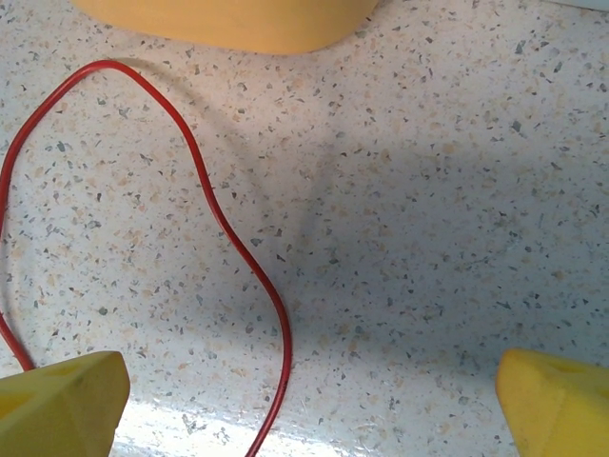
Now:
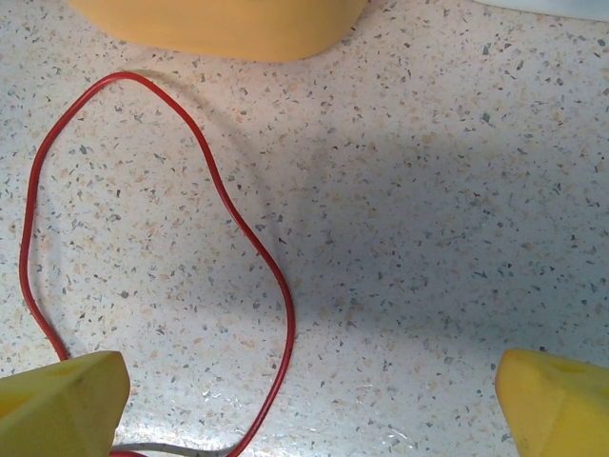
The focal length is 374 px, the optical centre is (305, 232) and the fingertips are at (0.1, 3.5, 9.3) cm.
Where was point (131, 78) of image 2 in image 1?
[116, 68]
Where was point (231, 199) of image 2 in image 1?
[223, 208]
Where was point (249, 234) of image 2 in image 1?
[243, 249]
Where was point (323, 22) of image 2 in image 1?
[335, 9]
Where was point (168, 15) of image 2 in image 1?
out of view
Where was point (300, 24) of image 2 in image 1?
[309, 10]
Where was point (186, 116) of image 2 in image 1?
[174, 113]
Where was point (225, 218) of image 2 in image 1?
[216, 230]
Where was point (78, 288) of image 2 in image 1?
[51, 301]
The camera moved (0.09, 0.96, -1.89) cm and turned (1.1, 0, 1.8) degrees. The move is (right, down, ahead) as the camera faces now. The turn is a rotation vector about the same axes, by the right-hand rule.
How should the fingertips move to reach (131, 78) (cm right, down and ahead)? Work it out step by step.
Match in image 1: (116, 68)
Lens distortion: small
Without the rotation = (116, 68) rotated by (-1.1, 0, -1.8) degrees = (113, 82)
Shift in x = 113 − 131 = -18 px
Pixels from centre = 113 − 305 = -192 px
Depth = (focal length × move right − pixels from centre × move ahead) ÷ shift = (374 × 0.09 − (-192) × (-1.89)) ÷ (-18) = (33.66 − 362.88) ÷ (-18) = -329.22 ÷ (-18) = 18.3 cm
Right of the camera = (x − centre x) × depth ÷ focal length = (131 − 305) × 18.3 ÷ 374 = -8.5 cm
Down from the camera = (y − centre y) × depth ÷ focal length = (78 − 232) × 18.3 ÷ 374 = -7.5 cm
From the fingertips = (right, down, depth) − fingertips = (-8.5, -7.5, 18.3) − (0.1, 3.5, 9.3) = (-8.6, -11.0, 9.0) cm
Between the fingers? no
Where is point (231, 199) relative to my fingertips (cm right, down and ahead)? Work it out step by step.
Match in image 1: (223, 208)
Lens distortion: small
Without the rotation = (223, 208) rotated by (-1.1, 0, -1.8) degrees = (222, 218)
Shift in y = 218 − 199 = 19 px
Pixels from centre = 218 − 232 = -14 px
Depth = (focal length × move down − pixels from centre × move ahead) ÷ shift = (374 × 0.96 − (-14) × (-1.89)) ÷ 19 = (359.04 − 26.46) ÷ 19 = 332.58 ÷ 19 = 17.5 cm
Right of the camera = (x − centre x) × depth ÷ focal length = (231 − 305) × 17.5 ÷ 374 = -3.5 cm
Down from the camera = (y − centre y) × depth ÷ focal length = (199 − 232) × 17.5 ÷ 374 = -1.5 cm
From the fingertips = (right, down, depth) − fingertips = (-3.5, -1.5, 17.5) − (0.1, 3.5, 9.3) = (-3.6, -5.0, 8.2) cm
Between the fingers? no
